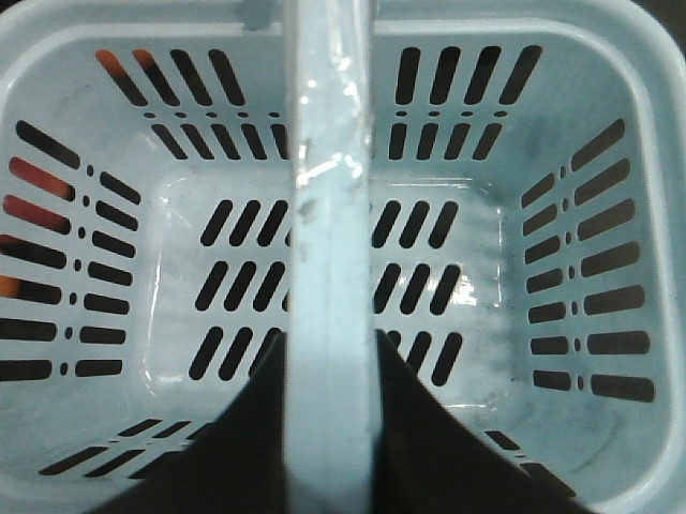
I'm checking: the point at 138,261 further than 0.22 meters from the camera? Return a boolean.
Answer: true
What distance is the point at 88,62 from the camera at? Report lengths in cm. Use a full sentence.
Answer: From the lens, the point at 88,62 is about 24.1 centimeters away.
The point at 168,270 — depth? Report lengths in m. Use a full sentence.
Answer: The point at 168,270 sits 0.339 meters from the camera.
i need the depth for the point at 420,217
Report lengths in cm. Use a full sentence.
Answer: The range from the camera to the point at 420,217 is 33.6 centimeters.
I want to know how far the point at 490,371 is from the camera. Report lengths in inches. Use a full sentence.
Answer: In camera coordinates, the point at 490,371 has a depth of 12.3 inches.
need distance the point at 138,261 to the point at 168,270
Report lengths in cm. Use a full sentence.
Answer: The point at 138,261 and the point at 168,270 sit about 1.9 centimeters from each other.
